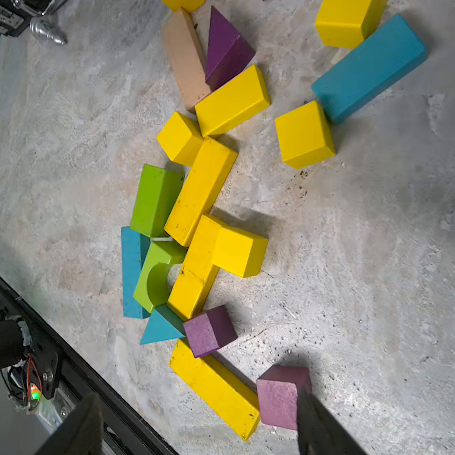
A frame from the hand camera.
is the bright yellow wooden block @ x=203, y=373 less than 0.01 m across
no
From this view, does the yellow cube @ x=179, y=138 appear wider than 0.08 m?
no
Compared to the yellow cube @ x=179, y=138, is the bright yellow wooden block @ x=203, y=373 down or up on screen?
down
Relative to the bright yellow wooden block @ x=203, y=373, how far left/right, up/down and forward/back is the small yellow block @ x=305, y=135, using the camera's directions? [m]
right: 0.066 m, up: 0.175 m, back: 0.057 m
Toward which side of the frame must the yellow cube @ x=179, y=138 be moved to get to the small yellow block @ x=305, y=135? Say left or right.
right
